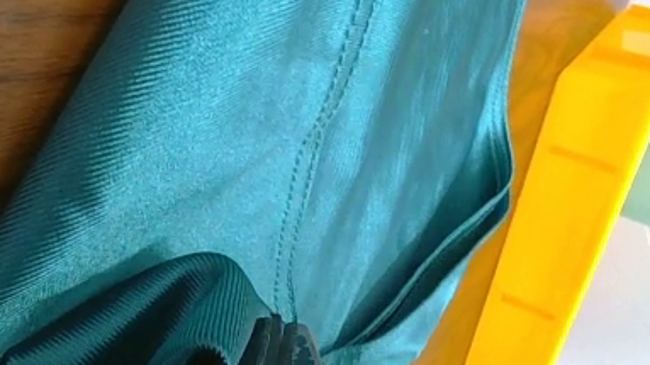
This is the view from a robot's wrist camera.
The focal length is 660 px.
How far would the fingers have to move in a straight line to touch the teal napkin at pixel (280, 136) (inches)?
Approximately 1.7 inches.
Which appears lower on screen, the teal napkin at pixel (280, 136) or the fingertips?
The fingertips.
